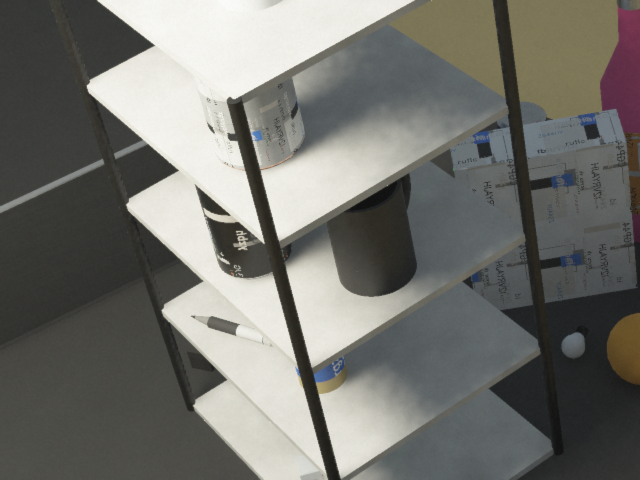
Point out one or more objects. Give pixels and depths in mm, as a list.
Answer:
- block (307, 469): 1605 mm
- marker (232, 328): 1574 mm

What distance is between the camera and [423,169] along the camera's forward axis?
150.0cm

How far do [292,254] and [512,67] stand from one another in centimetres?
27.2

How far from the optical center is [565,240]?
1691 mm

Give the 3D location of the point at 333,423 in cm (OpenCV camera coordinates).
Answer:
(1.2, 16.2, 147.3)

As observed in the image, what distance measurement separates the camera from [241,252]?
1.404 m

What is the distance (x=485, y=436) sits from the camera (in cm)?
161.2

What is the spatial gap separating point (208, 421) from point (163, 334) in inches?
4.34

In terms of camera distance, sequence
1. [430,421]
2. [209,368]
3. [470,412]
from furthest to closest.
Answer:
[209,368] → [470,412] → [430,421]

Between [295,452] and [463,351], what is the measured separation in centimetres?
22.9

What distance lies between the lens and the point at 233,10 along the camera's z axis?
1.243m

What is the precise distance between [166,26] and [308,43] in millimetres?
120

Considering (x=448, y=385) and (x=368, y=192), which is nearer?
(x=368, y=192)

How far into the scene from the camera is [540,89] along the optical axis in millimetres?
3077

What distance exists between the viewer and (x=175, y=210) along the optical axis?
4.986 ft

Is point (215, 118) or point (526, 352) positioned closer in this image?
point (215, 118)

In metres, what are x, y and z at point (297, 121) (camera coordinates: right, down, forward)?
(-0.018, -0.093, 1.312)

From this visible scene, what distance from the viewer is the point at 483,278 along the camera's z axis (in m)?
1.719
